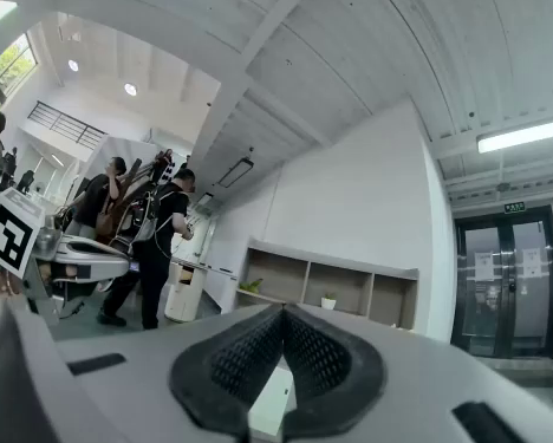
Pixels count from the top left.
**Estimate the distance between the camera and the surface at (x=220, y=174).
1. 31.2 ft
2. 11.9 ft
3. 50.6 ft
4. 19.3 ft**
2.

**Measure the straight-line distance from the surface at (x=245, y=122) to the surface at (x=292, y=54).
1. 3.7 ft
2. 7.9 ft**
1.

**Okay, how far behind the surface at (x=344, y=227) does the surface at (x=255, y=119) sit?
1. 2.4 ft
2. 1.3 ft**
1.

**How far back from the lens is the surface at (x=398, y=234)?
1. 5.4 ft
2. 3.2 ft**
2.

**Say the depth of the surface at (x=245, y=122).
1. 7.1 ft
2. 12.2 ft
3. 4.2 ft
4. 20.8 ft**
1.

**Range to the surface at (x=362, y=79)?
1. 6.7 ft
2. 4.1 ft**
2.

